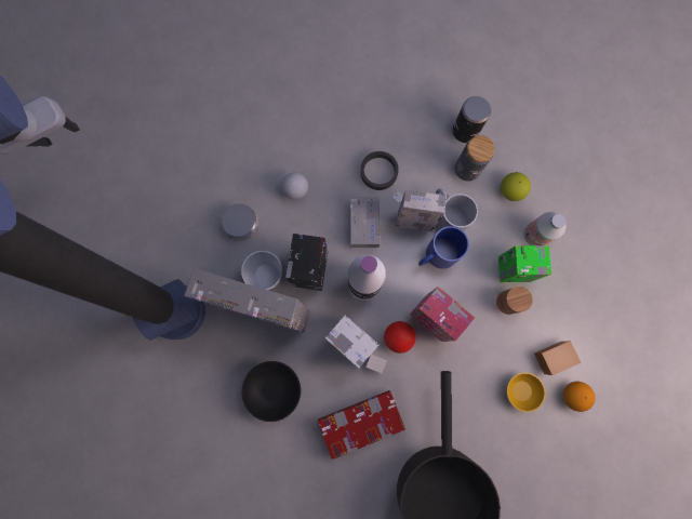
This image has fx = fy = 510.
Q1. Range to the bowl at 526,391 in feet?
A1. 3.8

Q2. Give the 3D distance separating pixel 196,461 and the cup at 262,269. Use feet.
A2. 1.5

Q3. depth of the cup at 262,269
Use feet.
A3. 4.0

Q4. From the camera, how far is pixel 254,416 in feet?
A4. 3.7

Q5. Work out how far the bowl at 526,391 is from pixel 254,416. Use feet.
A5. 2.0

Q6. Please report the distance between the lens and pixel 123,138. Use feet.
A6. 4.2

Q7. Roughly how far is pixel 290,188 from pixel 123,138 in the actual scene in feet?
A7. 1.5

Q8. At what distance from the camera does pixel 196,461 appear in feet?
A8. 3.8

